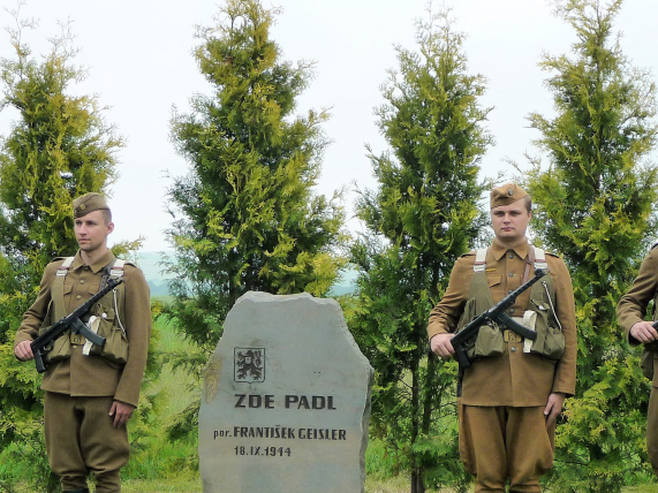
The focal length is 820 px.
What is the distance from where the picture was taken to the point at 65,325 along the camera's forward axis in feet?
17.4

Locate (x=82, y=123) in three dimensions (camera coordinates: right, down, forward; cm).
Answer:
(-232, -115, 782)

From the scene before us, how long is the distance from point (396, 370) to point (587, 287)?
1.82m

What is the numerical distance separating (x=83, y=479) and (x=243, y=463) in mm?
1101

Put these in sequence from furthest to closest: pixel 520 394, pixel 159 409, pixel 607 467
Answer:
pixel 159 409
pixel 607 467
pixel 520 394

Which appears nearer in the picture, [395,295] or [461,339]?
[461,339]

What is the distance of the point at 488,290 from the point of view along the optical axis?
501 centimetres

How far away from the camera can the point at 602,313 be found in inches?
269

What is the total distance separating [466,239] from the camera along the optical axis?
23.8 feet

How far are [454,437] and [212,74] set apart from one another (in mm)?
3916

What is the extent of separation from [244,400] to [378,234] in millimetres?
2789

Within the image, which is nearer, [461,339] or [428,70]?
[461,339]

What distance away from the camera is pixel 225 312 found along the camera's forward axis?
7378 mm

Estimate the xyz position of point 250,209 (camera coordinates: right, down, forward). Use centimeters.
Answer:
(-69, -33, 723)

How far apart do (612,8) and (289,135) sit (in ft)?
9.90

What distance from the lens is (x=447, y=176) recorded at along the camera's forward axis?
24.3ft

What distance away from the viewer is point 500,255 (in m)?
5.12

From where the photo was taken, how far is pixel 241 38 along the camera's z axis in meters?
7.61

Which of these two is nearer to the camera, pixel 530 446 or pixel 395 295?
pixel 530 446

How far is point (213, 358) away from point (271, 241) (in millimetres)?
2330

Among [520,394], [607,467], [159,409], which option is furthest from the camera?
[159,409]

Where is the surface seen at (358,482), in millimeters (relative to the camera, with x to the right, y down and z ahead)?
(184, 1444, 4970)

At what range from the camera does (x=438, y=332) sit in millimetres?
5051
